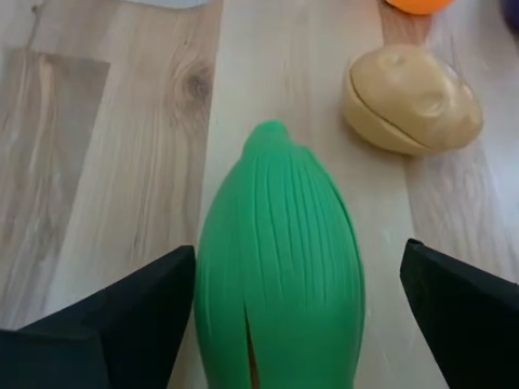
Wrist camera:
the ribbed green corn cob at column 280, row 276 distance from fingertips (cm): 2.3
